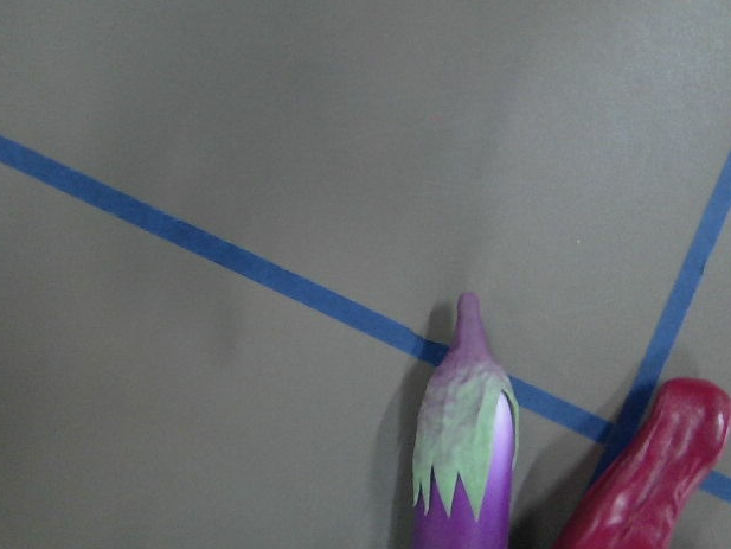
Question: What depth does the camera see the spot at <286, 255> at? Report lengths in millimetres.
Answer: about 227 mm

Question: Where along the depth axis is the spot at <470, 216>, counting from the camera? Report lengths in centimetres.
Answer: about 23.0 cm

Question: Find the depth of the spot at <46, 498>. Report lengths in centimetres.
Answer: about 22.2 cm

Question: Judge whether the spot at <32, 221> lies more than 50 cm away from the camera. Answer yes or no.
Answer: no

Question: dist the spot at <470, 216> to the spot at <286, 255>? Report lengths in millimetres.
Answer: about 79 mm

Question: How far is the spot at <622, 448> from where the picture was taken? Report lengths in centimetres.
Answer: about 23.2 cm

